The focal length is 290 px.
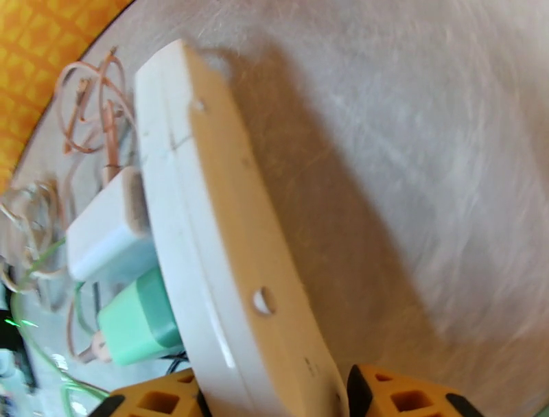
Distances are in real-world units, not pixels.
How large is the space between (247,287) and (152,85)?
8.7 centimetres

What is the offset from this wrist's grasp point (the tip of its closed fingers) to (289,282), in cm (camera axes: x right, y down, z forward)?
(-0.1, -2.9, 0.9)

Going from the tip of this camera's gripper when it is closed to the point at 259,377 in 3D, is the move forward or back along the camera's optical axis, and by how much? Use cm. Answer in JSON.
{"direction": "back", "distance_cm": 2.7}

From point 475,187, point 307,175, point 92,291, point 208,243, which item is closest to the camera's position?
point 208,243

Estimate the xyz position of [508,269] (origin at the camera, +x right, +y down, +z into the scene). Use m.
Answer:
(0.088, 0.018, 0.085)

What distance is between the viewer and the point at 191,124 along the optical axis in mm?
84

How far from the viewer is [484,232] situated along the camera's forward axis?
0.301 feet

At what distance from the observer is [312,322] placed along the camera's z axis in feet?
0.343

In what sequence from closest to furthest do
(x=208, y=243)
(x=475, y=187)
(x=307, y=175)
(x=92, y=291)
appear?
(x=208, y=243), (x=475, y=187), (x=307, y=175), (x=92, y=291)

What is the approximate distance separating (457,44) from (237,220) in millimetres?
138

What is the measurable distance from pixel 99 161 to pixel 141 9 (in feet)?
0.714

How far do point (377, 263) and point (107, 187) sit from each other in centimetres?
10.6

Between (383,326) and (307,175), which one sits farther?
(307,175)

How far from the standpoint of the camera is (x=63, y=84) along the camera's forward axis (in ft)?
0.930

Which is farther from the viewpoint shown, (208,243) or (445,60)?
(445,60)

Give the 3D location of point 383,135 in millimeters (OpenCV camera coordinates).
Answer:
(42, -37, 112)

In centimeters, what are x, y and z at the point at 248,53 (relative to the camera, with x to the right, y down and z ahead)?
(-2.2, -10.2, 14.8)

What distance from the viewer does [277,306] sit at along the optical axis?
79mm

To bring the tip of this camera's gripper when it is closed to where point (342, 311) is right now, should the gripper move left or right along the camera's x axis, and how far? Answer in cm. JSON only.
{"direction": "right", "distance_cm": 2.0}

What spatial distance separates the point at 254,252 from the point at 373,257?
49mm

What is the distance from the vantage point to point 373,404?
2.48 inches

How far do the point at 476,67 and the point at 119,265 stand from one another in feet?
0.594

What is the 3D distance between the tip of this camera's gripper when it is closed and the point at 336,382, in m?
0.019

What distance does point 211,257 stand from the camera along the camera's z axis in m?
0.072

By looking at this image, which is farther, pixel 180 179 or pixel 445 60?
pixel 445 60

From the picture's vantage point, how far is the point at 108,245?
0.284ft

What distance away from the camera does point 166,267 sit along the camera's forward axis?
77 millimetres
